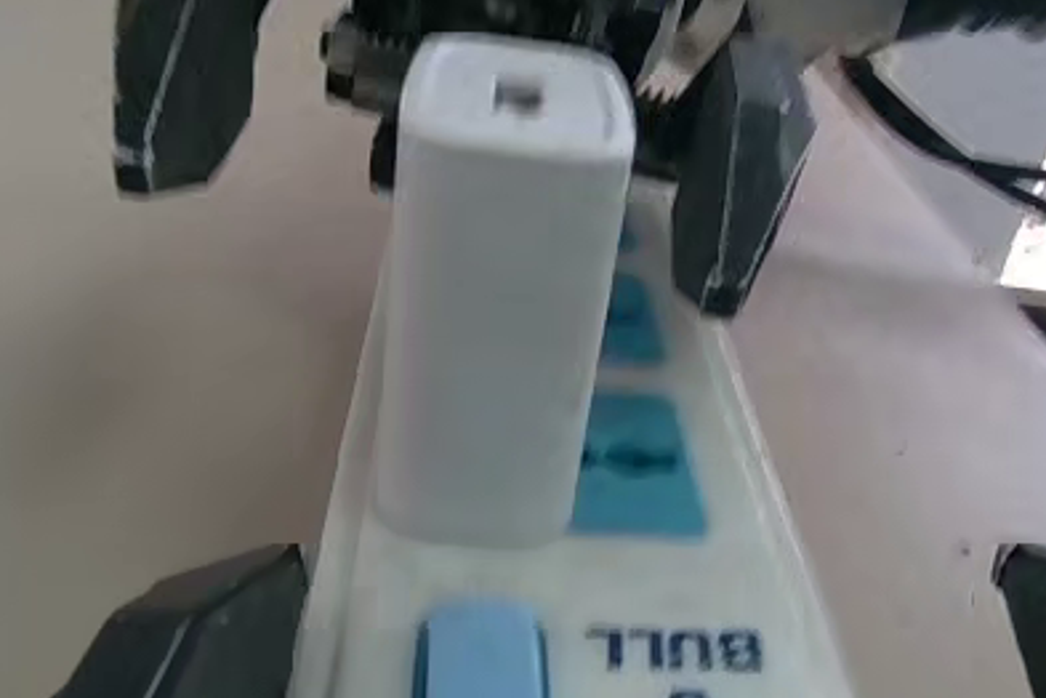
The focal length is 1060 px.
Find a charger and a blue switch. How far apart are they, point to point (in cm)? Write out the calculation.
Charger: at (499, 291), depth ≈ 9.8 cm
Blue switch: at (483, 686), depth ≈ 9.3 cm
Gap across the image ≈ 3.6 cm
Depth gap = 9.8 − 9.3 = 0.5 cm
Distance = √(gap across the image² + depth gap²) = √(3.6² + 0.5²) = 3.6 cm
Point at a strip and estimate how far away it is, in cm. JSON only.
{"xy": [722, 664], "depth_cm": 10.5}
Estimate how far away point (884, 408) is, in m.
0.219
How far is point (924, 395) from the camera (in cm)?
22.5
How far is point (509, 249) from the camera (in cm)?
9.6
